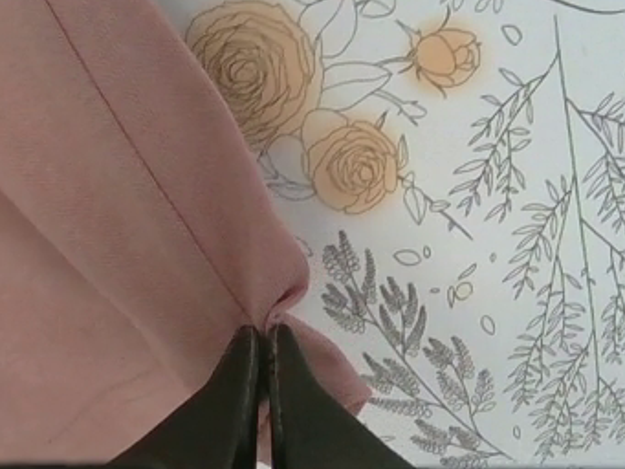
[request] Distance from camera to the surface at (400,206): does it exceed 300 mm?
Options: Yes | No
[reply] No
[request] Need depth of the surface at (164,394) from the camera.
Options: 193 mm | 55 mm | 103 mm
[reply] 193 mm
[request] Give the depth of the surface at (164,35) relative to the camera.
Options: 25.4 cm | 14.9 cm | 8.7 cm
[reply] 14.9 cm
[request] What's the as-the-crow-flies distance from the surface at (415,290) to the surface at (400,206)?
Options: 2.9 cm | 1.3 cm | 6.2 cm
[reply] 2.9 cm
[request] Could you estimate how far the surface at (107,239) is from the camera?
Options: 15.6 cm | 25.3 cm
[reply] 15.6 cm
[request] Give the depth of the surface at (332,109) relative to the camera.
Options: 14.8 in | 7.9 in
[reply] 7.9 in
